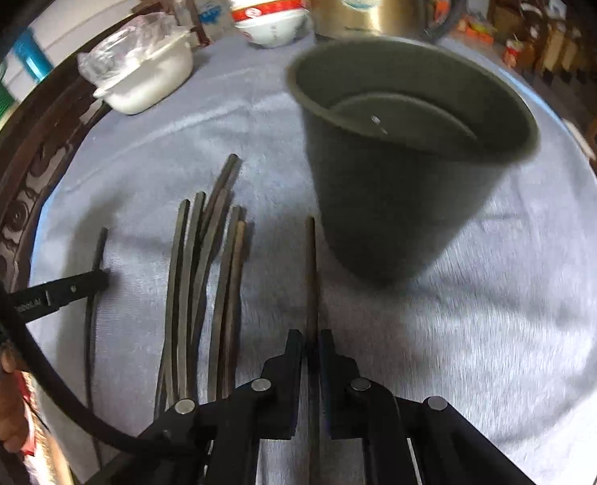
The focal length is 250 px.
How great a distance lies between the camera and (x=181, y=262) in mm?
151

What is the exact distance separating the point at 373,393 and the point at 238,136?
0.216m

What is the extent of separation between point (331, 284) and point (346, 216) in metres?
0.060

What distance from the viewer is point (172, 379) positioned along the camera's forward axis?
0.388 ft

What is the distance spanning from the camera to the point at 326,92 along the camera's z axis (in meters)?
0.081

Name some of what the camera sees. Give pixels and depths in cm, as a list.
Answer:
- tilted dark holder cup (403, 181): 5.3 cm

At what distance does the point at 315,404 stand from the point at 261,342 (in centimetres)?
4.5

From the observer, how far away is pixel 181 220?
0.164 metres

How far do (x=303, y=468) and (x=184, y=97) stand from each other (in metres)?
0.413

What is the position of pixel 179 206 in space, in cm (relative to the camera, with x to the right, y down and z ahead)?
(-8.9, -2.9, 17.1)

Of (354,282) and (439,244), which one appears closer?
(439,244)

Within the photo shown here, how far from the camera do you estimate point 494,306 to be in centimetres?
10.9

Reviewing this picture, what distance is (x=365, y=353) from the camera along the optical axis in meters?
0.116

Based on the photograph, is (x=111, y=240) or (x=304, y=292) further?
(x=111, y=240)

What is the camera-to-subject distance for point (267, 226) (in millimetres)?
159

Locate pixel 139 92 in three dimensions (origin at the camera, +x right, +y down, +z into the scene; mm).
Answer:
(-236, -233, 263)

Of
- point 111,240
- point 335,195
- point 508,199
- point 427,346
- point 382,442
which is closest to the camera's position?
point 382,442

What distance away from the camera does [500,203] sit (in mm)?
139
